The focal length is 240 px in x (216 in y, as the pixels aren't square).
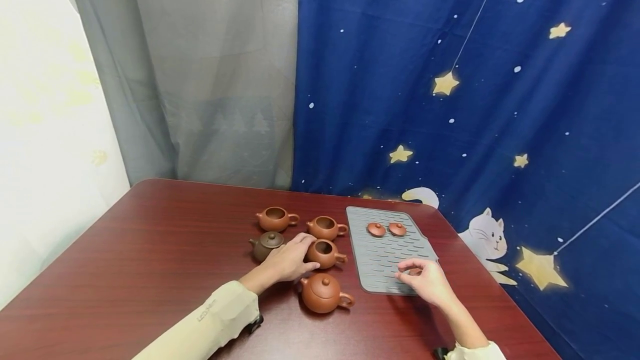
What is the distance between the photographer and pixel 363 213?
757 mm

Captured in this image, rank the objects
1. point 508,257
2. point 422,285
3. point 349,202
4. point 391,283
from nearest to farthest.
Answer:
point 422,285
point 391,283
point 508,257
point 349,202

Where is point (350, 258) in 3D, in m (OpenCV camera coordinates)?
(0.062, 0.220, 0.594)

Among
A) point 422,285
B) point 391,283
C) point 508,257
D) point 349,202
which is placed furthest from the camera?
point 349,202

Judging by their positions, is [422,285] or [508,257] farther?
[508,257]

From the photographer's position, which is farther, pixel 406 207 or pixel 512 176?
pixel 406 207

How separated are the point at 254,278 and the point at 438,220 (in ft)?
2.163

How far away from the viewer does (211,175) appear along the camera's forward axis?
745 mm

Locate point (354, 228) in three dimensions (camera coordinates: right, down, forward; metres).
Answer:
(0.082, 0.159, 0.686)

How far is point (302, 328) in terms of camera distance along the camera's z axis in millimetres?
434

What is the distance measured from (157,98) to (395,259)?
83.3 cm

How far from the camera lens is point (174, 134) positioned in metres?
0.710

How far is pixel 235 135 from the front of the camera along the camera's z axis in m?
0.665

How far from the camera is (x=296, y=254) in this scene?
45.3cm

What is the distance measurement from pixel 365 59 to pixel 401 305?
630mm

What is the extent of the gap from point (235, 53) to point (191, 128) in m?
0.270

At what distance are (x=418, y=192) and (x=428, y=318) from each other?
0.468m

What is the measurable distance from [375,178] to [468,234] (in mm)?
350

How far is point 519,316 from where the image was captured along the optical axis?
54.4 centimetres

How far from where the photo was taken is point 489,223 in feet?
2.242

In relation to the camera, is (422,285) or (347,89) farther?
(347,89)

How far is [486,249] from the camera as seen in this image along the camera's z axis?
26.51 inches

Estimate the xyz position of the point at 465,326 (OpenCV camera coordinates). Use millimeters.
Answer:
(228, 267, 386)
